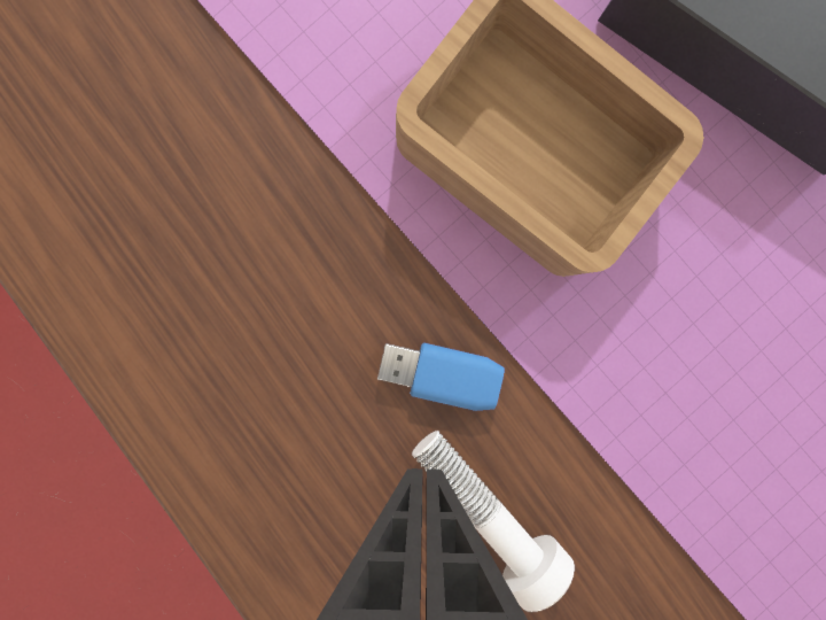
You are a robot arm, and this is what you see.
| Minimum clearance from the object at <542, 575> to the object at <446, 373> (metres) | 0.009 |
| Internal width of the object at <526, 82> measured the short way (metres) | 0.046 |
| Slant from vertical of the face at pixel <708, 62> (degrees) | 0 |
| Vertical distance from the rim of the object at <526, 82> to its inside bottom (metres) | 0.021 |
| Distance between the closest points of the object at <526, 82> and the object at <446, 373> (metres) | 0.036 |
